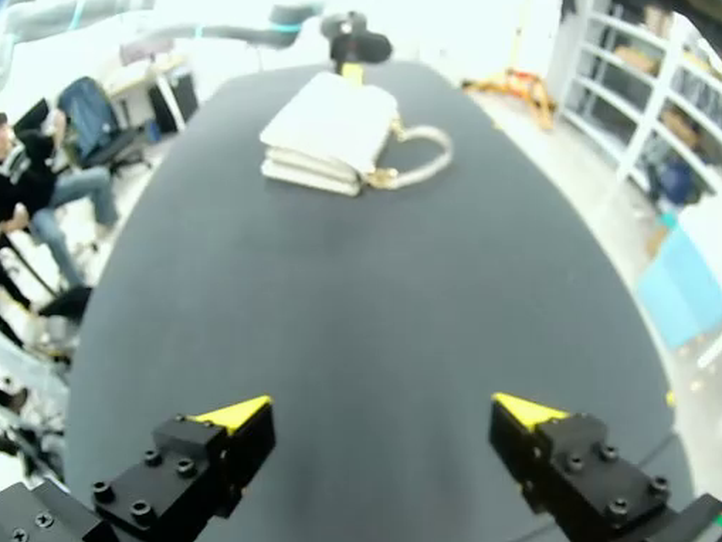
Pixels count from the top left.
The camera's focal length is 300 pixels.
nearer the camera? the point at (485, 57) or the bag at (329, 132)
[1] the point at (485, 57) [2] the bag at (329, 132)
[2] the bag at (329, 132)
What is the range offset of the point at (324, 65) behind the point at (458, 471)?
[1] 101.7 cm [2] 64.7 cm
[2] 64.7 cm
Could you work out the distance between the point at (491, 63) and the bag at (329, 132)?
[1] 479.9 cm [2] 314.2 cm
[2] 314.2 cm
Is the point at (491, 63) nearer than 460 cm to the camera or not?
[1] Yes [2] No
[1] Yes
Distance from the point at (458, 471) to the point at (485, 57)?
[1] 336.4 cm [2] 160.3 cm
[1] 336.4 cm
